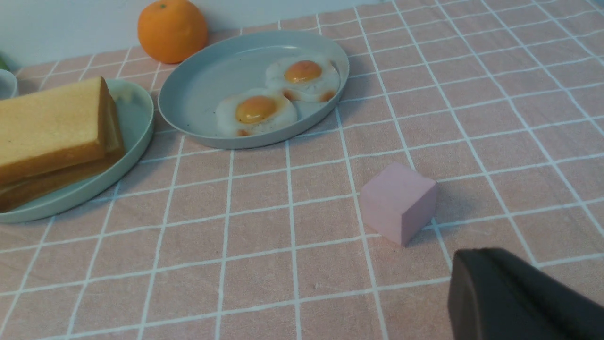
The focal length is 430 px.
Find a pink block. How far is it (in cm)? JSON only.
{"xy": [399, 202], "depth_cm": 25.8}
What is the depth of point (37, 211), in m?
0.331
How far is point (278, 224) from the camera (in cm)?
30.8
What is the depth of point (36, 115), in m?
0.374
